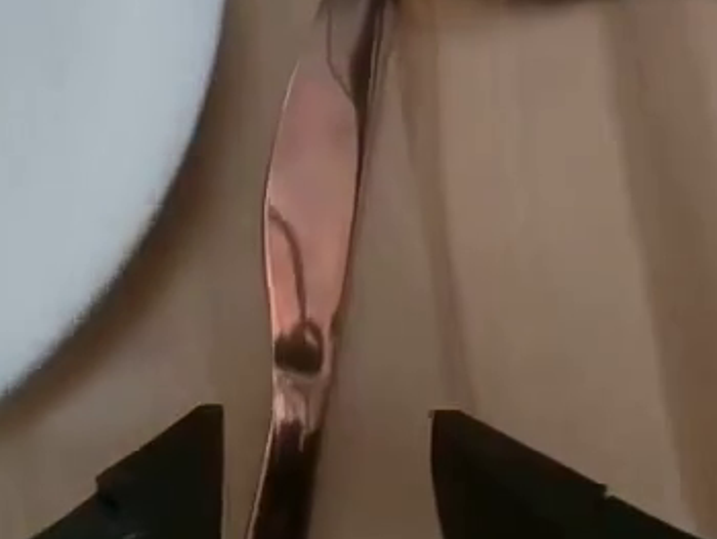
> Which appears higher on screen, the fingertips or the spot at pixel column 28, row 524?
the fingertips
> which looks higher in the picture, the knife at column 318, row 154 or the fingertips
the knife at column 318, row 154
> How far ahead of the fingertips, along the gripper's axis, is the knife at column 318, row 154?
about 4.4 cm
